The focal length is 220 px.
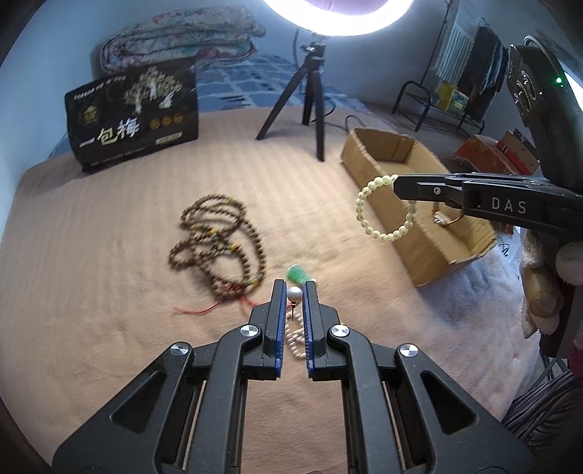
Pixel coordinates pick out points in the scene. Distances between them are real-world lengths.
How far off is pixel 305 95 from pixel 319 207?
0.242m

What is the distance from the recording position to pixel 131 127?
264 millimetres

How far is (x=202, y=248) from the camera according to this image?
0.744ft

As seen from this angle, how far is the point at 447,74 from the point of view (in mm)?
1228

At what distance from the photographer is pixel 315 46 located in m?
0.262

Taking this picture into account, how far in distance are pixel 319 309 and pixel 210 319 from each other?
0.130 meters

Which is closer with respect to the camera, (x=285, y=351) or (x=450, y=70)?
(x=285, y=351)

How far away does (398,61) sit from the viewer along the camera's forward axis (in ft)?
4.792

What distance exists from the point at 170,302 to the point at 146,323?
0.034m

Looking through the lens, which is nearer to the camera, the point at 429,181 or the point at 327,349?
the point at 327,349

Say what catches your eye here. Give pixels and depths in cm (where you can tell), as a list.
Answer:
- green pendant [298, 274]: 22.6 cm
- bracelet [386, 210]
- tan blanket [91, 310]
- pearl string [296, 341]
- pearl stud [294, 294]

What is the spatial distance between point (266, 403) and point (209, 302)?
0.106m

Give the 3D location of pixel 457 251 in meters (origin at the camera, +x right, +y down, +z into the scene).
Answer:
(0.258, 0.033, 0.281)

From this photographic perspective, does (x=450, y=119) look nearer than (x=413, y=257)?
No

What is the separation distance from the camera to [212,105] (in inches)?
19.29

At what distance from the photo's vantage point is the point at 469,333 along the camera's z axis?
0.668 feet

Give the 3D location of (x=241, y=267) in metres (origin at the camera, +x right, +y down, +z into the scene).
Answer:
(-0.052, 0.038, 0.222)

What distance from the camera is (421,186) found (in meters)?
0.133
